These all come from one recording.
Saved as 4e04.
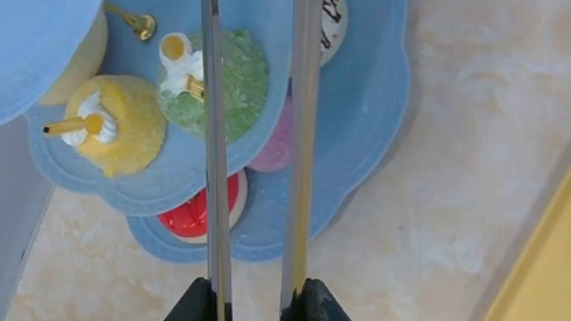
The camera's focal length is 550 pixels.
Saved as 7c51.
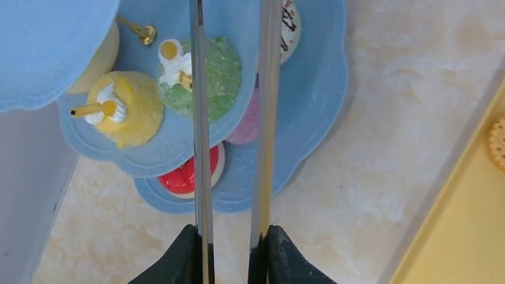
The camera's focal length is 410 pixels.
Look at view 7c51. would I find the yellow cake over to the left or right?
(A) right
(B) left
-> B
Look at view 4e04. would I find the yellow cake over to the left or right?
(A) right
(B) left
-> B
